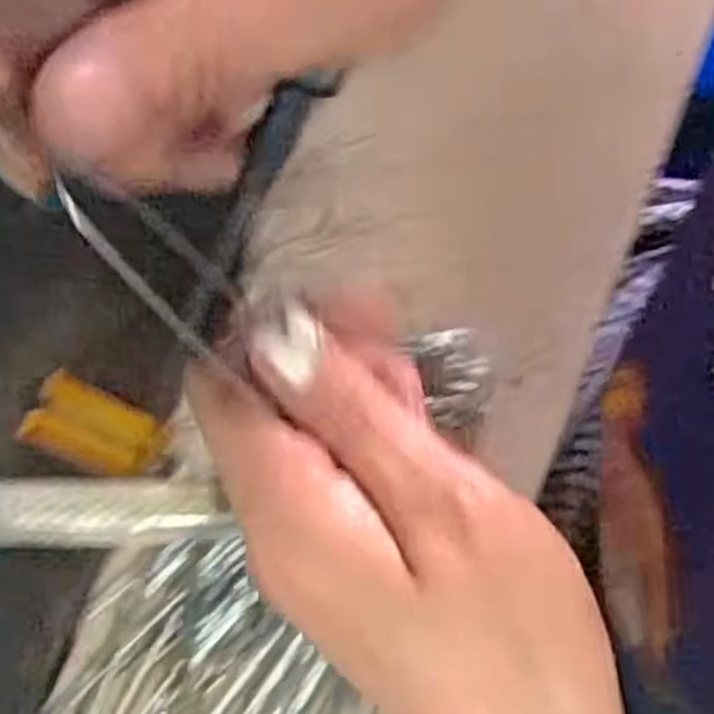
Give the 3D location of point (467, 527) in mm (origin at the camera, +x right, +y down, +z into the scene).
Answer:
(22, 34, 182)

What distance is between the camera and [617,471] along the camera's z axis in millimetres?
313

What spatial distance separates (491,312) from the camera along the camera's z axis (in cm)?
42.6

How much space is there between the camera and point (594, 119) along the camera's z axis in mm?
454

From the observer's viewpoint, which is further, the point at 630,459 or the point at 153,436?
the point at 153,436

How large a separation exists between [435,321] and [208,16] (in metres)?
0.277

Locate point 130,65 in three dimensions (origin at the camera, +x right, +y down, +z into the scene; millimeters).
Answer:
(-36, -46, 155)

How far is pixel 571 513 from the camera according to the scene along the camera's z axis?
1.319 feet

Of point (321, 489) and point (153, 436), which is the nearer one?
point (321, 489)

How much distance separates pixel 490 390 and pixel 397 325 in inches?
2.01

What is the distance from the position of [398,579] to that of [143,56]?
0.103 meters

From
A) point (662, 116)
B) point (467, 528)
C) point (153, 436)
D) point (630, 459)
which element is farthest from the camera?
point (662, 116)

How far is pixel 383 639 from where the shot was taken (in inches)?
6.98

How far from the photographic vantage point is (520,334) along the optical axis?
42.3 centimetres

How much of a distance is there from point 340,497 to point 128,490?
0.109 metres

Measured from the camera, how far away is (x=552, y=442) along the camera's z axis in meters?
0.407

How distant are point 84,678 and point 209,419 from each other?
23.1cm

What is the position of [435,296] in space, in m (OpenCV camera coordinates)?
(0.035, -0.026, 0.428)

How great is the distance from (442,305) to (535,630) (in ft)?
0.846

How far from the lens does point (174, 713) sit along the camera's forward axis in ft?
1.211

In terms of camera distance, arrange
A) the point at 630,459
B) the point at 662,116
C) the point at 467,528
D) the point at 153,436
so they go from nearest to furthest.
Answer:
the point at 467,528, the point at 630,459, the point at 153,436, the point at 662,116

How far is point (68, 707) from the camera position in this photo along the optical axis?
1.223ft
